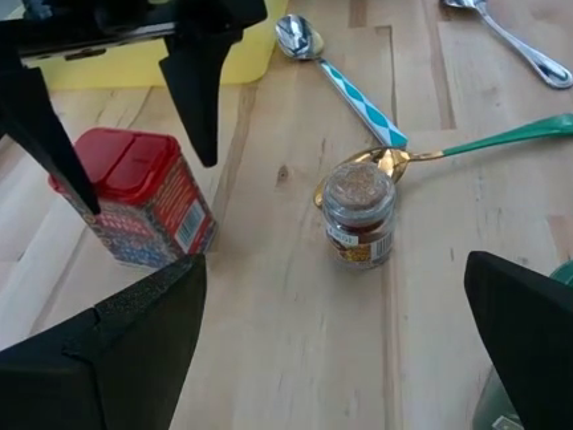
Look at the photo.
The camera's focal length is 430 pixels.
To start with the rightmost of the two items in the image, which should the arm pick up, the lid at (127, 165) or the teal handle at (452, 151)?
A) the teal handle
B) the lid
A)
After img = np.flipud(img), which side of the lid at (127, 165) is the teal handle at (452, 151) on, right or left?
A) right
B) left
A)
